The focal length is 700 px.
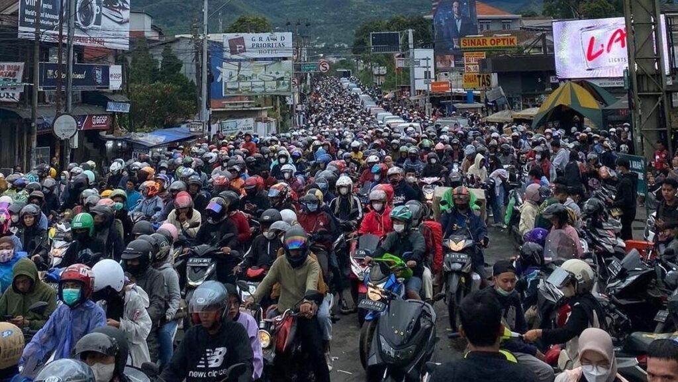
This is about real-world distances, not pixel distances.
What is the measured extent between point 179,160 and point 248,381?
13.5 metres

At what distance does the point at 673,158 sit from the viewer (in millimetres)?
16156

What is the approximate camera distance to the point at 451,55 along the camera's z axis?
70.6m

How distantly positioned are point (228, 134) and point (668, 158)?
92.5 feet

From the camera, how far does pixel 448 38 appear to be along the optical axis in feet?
231

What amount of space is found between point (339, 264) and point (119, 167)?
737 centimetres

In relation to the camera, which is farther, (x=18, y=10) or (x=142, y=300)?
(x=18, y=10)

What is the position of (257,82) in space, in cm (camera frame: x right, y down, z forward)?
(-541, -719, 4659)

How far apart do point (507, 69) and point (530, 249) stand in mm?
40042

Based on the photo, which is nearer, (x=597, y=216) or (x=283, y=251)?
(x=283, y=251)

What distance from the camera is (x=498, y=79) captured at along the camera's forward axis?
4678cm

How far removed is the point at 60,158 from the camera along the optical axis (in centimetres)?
2475

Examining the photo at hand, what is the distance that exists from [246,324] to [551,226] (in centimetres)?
494

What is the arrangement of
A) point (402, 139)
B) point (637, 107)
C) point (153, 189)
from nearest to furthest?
1. point (153, 189)
2. point (637, 107)
3. point (402, 139)

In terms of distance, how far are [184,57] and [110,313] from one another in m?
53.4

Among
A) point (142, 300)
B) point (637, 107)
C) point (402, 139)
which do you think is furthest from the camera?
point (402, 139)

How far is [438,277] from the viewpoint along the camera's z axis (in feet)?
27.4

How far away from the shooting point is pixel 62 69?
89.0 ft

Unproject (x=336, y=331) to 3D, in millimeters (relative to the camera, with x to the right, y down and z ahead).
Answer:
(-29, 1760, 8828)

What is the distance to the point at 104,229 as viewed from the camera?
8180 mm

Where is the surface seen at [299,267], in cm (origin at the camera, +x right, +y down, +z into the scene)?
(-36, 70, 649)

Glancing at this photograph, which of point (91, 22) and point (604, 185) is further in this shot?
point (91, 22)

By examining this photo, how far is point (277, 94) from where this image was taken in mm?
47219
